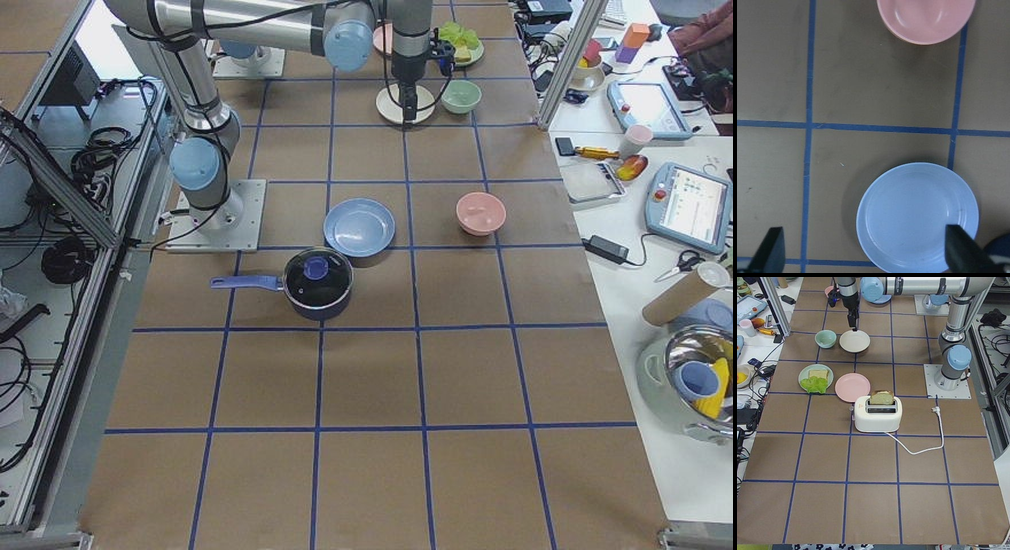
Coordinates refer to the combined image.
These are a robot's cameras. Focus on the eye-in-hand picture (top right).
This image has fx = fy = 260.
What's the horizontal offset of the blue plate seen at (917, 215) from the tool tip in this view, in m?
0.112 to the right
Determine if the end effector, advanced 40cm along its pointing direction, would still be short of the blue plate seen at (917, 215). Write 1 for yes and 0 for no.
0
